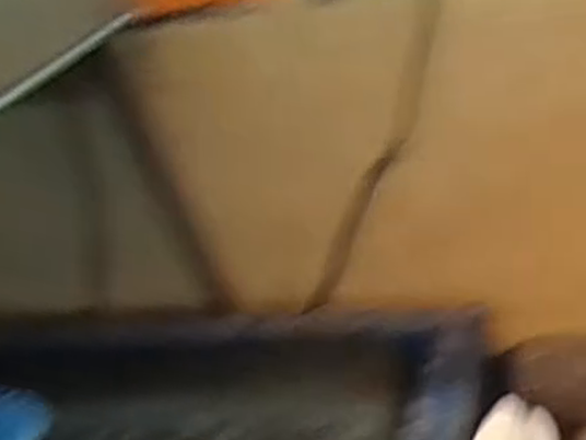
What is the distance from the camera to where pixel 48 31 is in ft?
2.379

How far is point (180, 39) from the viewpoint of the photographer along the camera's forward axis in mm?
666

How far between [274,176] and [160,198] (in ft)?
0.369

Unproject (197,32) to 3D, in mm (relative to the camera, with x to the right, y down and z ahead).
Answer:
(-68, -140, 660)

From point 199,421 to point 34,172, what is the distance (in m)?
0.268

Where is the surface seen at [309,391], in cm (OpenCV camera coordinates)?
(1.4, 13.9, 66.0)

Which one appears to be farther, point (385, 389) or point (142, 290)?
point (142, 290)

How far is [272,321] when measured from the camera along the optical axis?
0.742 metres

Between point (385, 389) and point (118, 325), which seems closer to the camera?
point (385, 389)

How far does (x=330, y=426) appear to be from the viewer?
0.624 metres

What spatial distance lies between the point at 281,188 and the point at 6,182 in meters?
0.245

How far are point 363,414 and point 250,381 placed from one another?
0.108 m

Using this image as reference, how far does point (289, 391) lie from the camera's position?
66.7 cm

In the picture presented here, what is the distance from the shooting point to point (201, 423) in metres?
0.677

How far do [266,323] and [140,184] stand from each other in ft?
0.545

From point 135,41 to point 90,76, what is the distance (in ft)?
0.160

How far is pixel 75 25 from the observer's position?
76.1 centimetres

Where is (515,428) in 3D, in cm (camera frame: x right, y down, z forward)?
(7.4, 6.9, 25.9)

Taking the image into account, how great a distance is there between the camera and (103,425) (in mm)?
715

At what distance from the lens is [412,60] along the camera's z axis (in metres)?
0.618
